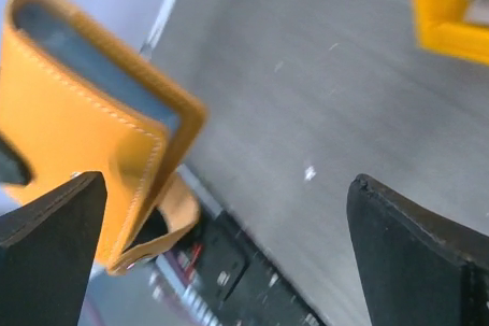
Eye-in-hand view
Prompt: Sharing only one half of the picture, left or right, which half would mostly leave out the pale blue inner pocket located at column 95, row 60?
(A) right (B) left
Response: A

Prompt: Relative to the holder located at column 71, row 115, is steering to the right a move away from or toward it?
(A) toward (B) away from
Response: B

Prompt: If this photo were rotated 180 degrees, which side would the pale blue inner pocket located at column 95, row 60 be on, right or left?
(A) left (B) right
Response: B

